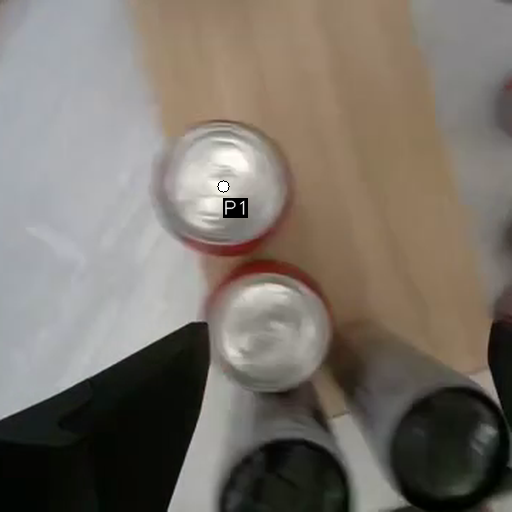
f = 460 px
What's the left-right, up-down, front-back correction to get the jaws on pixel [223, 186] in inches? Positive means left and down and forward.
+1.8, -0.6, +4.1

